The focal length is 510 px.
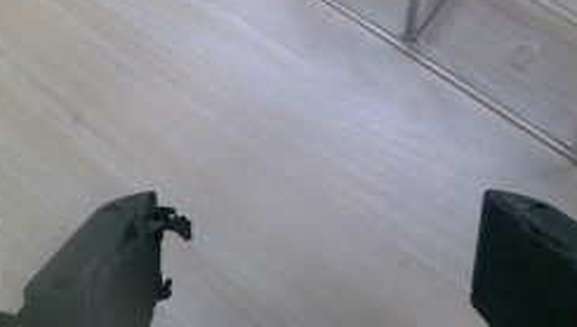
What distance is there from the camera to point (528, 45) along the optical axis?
208 mm

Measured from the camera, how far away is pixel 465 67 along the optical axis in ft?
0.692

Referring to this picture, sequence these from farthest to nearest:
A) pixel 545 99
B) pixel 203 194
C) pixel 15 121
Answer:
pixel 15 121 → pixel 203 194 → pixel 545 99

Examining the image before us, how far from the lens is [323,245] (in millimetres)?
210

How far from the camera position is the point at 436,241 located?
0.202 meters

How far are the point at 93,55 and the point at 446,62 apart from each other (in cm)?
16.2

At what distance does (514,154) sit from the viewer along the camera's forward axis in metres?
0.202

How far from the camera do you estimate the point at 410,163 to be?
0.685 ft

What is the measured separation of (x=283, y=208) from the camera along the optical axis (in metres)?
0.216

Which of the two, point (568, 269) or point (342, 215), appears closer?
point (568, 269)

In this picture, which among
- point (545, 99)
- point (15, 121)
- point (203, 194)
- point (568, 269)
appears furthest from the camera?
point (15, 121)

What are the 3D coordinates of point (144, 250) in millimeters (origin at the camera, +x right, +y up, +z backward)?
(-25, -15, -87)

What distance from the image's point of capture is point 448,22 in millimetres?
215

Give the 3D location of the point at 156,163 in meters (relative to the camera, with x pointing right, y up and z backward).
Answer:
(-0.060, 0.000, -0.231)

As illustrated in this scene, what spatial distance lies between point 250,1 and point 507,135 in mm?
124

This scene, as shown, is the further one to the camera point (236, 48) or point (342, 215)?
point (236, 48)

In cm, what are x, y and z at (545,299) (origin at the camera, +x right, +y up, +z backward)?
(3.9, -2.1, -7.8)

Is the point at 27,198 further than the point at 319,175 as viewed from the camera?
Yes

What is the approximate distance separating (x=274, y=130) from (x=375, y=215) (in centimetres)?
5.6

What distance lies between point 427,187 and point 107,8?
17.2 cm

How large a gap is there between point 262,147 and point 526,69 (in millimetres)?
110

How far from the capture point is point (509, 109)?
0.672 ft

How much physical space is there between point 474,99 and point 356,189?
59mm
